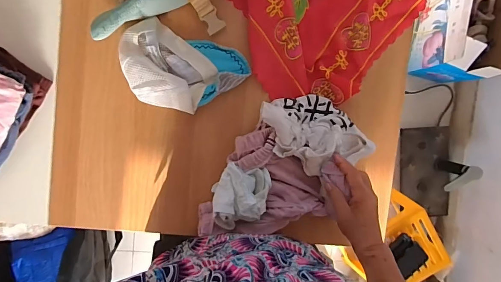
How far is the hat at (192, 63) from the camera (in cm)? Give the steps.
Opposite edges: (123, 33), (242, 81)
Physical span ≈ 21.1 cm
Apparent span = sqrt((242 - 123)^2 + (81 - 33)^2) = 128 px
Focal length ≈ 340 px
Distance from the camera = focal length * physical span / apparent span = 340 * 21.1 / 128 = 56.0 cm
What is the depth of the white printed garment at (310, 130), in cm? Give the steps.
Opposite edges: (272, 150), (375, 149)
Physical span ≈ 17.1 cm
Apparent span = sqrt((375 - 272)^2 + (150 - 149)^2) = 103 px
Distance from the camera = focal length * physical span / apparent span = 340 * 17.1 / 103 = 56.4 cm
